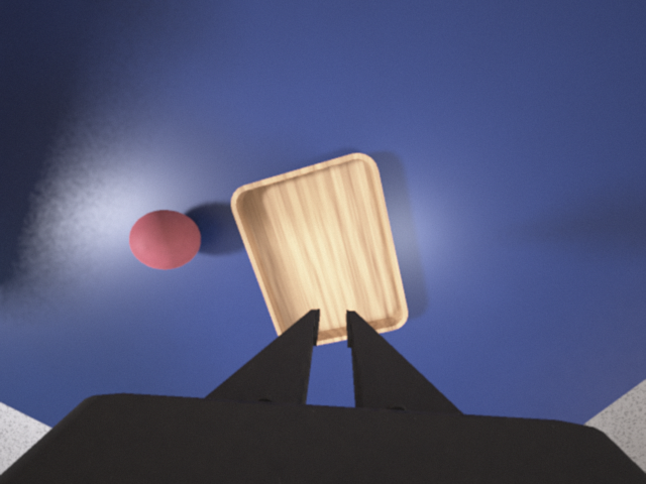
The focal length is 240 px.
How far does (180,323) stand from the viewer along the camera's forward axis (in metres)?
0.287

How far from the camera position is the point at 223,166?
236 mm

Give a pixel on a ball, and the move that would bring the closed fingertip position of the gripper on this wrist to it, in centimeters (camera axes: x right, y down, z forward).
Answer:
(165, 239), offset (-14.0, -4.2, 7.1)

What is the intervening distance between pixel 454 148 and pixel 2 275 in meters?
0.518

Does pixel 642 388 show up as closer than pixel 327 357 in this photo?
No

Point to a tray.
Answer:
[323, 246]

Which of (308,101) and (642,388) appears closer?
(308,101)

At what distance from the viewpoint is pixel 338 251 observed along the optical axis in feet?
0.819

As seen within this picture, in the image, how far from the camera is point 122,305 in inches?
11.22

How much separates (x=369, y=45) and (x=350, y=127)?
65 mm

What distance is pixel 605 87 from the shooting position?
20.2 centimetres

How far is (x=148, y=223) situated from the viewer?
0.671 feet

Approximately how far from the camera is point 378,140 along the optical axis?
0.222 metres

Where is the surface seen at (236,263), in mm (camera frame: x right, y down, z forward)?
(-94, 24, 263)

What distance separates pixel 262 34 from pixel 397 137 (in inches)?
5.72

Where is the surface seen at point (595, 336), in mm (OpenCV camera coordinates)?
(297, 103, 262)

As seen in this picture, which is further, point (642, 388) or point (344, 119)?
point (642, 388)

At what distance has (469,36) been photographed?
0.198 metres

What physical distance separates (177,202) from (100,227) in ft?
0.311
